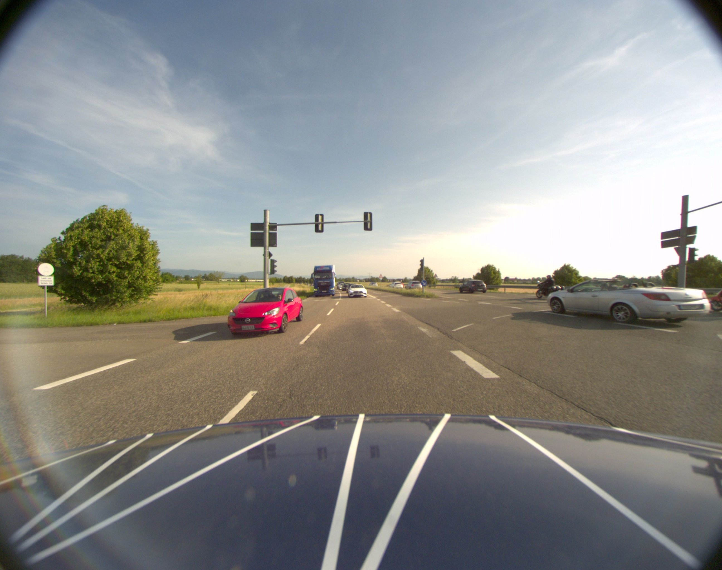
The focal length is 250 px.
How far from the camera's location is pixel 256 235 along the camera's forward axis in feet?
62.2

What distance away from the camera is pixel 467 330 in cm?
824

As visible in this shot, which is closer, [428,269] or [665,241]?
[665,241]

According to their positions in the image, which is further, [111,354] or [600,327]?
[600,327]

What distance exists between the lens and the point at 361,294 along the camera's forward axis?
2610 cm

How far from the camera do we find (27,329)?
35.1 ft

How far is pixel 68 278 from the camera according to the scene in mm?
15200

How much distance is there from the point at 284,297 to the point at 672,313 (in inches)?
436

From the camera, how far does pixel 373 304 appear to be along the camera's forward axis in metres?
18.8

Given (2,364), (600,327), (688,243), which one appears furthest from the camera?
(688,243)

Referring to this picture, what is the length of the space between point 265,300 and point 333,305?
10356mm

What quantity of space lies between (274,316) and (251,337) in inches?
40.3

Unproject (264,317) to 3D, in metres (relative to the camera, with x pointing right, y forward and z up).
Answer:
(-2.93, 7.60, -0.88)

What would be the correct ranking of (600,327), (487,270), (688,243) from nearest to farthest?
(600,327), (688,243), (487,270)

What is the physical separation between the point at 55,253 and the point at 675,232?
41.3m

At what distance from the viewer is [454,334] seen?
25.2 ft

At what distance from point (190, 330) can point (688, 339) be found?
1538 cm

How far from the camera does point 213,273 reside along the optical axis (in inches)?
1909

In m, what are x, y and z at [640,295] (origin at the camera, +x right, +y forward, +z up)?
(8.31, 7.59, -0.22)

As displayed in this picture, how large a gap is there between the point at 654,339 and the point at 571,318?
3.47 meters

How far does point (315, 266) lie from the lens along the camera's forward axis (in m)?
32.6

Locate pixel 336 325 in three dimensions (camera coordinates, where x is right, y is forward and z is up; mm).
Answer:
(-1020, 10030, -1491)

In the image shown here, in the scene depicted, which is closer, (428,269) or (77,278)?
(77,278)
